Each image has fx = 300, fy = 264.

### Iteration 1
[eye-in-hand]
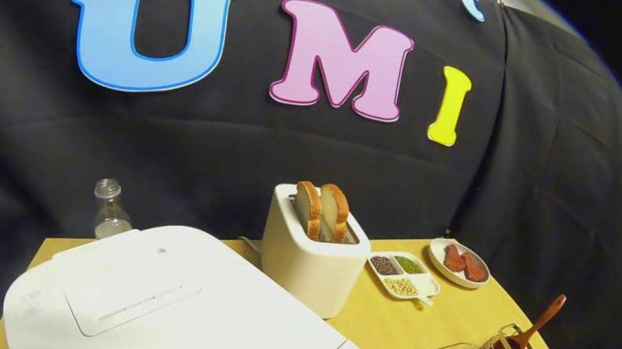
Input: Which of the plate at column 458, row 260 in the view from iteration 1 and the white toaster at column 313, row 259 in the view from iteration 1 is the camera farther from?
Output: The plate
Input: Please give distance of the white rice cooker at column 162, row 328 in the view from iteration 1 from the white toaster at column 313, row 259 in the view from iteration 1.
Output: Approximately 26.2 cm

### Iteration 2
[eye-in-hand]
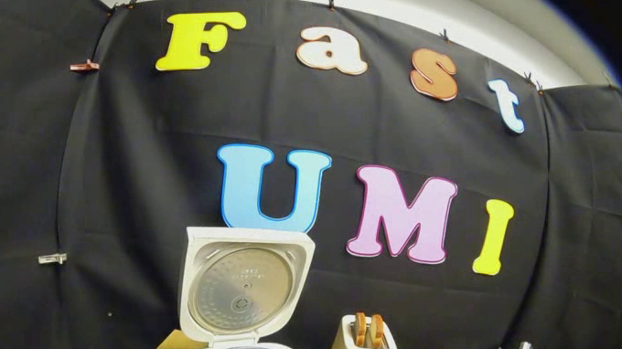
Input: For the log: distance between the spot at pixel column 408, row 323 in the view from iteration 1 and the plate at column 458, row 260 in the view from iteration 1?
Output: Approximately 35.0 cm
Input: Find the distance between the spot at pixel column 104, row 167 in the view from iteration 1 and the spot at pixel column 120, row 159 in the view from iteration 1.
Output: Approximately 3.8 cm
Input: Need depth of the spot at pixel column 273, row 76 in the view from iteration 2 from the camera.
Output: Approximately 89.4 cm
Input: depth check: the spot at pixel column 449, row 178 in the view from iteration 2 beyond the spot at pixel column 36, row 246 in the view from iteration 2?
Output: Yes
